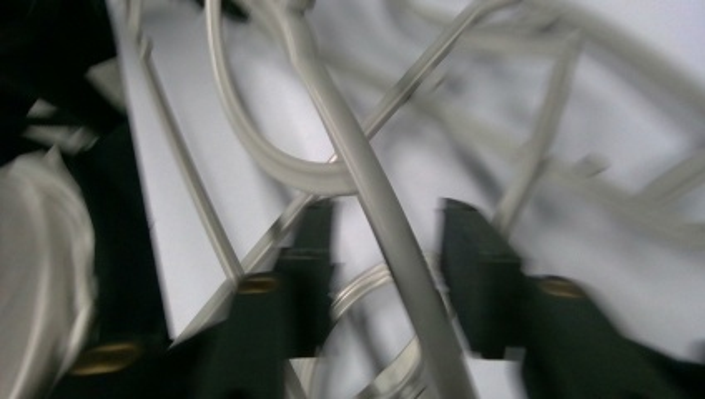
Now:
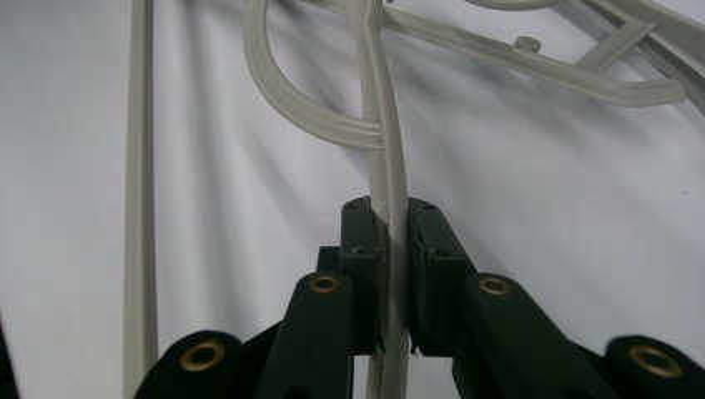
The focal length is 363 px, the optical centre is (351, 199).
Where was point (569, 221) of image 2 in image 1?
hidden
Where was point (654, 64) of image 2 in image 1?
out of view
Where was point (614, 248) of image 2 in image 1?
hidden
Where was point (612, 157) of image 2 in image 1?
[676, 281]
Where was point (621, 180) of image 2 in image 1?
[680, 308]
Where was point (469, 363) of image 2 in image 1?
on the gripper
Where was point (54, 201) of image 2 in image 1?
[200, 242]
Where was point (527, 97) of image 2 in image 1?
[594, 203]
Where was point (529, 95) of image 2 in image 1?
[596, 202]
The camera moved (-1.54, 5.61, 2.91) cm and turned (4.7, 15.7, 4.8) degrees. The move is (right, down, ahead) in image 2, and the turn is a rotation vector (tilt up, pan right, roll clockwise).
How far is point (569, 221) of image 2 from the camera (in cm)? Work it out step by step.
Same point in image 1: hidden, so can't triangulate
Depth by eye ≈ 14.2 cm
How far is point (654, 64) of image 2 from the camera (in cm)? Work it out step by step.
Same point in image 1: out of view, so can't triangulate
Depth by eye ≈ 16.0 cm
